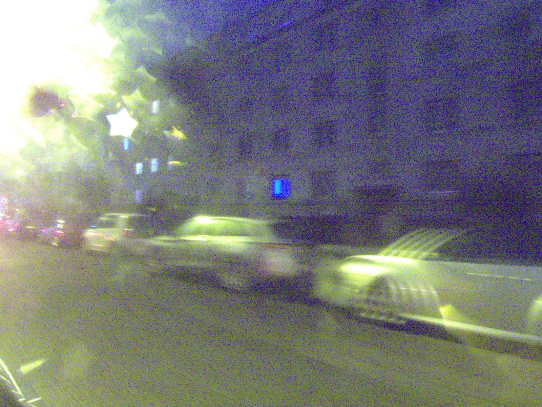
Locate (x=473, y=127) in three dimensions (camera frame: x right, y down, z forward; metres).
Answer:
(9.37, -3.43, 15.51)

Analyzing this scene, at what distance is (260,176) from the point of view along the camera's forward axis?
80.1ft

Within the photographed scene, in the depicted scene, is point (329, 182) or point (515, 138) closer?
point (515, 138)

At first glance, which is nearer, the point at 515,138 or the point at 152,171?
the point at 515,138

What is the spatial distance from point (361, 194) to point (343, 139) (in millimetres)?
3407

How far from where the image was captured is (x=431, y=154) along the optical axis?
1666 cm

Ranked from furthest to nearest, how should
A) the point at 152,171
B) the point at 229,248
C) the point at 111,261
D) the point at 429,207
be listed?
the point at 152,171
the point at 429,207
the point at 111,261
the point at 229,248

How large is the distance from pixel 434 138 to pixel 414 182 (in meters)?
2.31

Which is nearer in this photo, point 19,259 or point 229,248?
point 229,248

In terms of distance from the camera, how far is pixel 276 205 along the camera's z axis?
76.1ft

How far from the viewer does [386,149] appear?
732 inches

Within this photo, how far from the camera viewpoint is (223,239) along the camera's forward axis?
263 inches

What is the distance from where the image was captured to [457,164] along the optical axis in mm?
16005

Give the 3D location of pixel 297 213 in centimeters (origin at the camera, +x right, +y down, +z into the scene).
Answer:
(177, 61, 2203)

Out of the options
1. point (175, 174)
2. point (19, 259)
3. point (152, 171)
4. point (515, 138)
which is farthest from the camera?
point (152, 171)

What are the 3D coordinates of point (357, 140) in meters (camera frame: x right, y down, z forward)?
(5.05, -3.52, 19.53)

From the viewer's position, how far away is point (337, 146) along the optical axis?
20.3m

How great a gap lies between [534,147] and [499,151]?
4.09ft

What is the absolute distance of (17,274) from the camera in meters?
8.31

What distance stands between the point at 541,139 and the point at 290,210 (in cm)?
1345

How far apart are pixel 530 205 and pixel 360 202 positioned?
30.8ft

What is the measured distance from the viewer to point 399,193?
1774cm

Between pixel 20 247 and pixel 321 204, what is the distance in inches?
610
